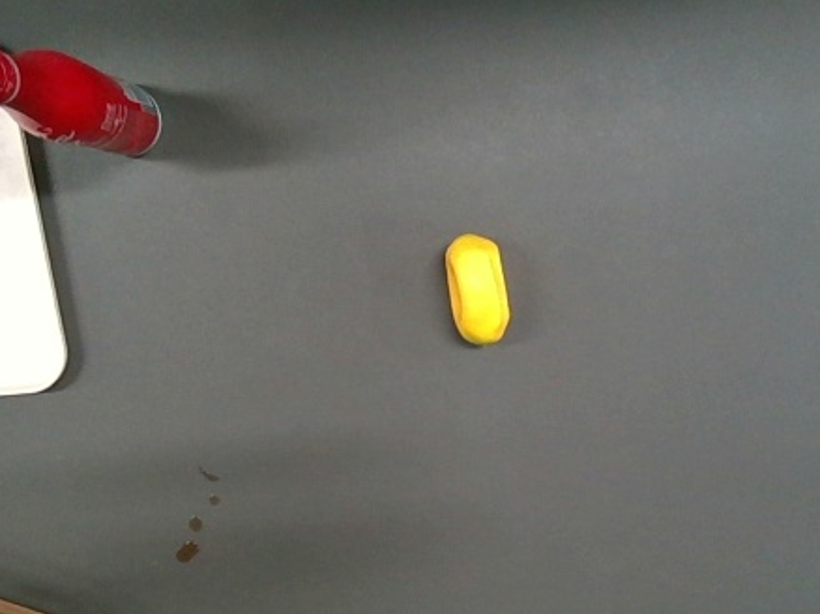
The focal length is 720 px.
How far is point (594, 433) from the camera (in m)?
0.599
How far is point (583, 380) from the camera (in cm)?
58.9
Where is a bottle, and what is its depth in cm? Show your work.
Location: (60, 100)
Endpoints: (36, 133), (68, 57)
Size in the image = √((68 - 36)² + (133 - 57)²) = 82 px
Physical size ≈ 5.0 cm
Distance from the camera = focal length × physical size / size in the image = 720 × 5.0 / 82 = 43.9 cm
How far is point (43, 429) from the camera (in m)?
0.594
